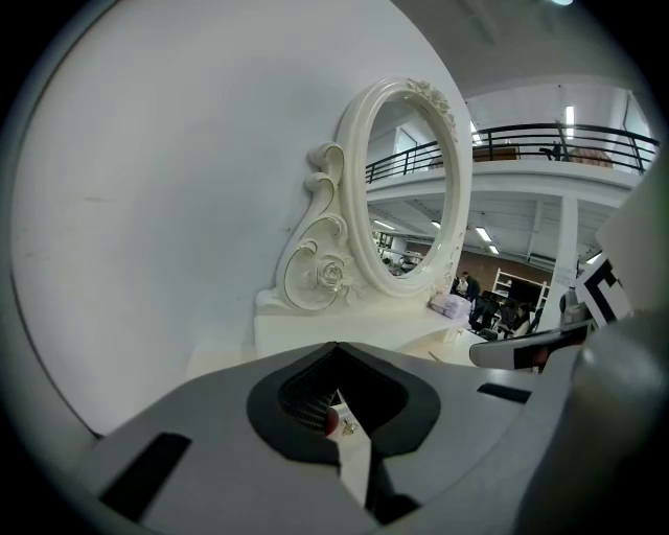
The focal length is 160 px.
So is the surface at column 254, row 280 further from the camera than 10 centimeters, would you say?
yes
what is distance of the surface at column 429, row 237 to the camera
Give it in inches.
around 192.2 inches
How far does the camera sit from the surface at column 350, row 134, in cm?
around 24.0 centimeters
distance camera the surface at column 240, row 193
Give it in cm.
around 22.6 centimeters
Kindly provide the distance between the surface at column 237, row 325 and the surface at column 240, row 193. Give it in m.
around 0.242 meters
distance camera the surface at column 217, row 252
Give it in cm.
around 22.9 centimeters
